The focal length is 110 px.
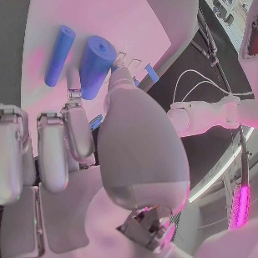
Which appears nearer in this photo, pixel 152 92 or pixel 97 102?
pixel 97 102

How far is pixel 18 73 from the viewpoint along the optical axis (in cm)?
6.3

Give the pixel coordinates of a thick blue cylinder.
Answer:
(97, 67)

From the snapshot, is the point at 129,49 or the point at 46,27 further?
the point at 129,49

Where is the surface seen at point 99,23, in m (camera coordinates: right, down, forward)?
(-0.025, -0.083, 0.088)

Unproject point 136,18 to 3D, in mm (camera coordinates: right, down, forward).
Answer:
(17, -112, 119)

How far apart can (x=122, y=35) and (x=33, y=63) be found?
112 mm

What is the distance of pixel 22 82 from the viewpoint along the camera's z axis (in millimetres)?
69

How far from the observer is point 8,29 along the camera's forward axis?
31mm

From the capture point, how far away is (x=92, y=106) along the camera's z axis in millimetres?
259

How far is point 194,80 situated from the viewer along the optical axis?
69.5cm

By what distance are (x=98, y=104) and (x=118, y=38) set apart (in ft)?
0.564

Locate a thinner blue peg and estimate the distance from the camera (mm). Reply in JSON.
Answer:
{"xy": [59, 55], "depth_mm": 68}

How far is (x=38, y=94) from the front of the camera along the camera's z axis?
10.0 cm

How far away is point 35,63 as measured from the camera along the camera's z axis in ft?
0.224

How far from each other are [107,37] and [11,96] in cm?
12.4

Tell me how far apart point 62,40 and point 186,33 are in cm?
50.7

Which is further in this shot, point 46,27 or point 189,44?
point 189,44

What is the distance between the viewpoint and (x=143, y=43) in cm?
18.8
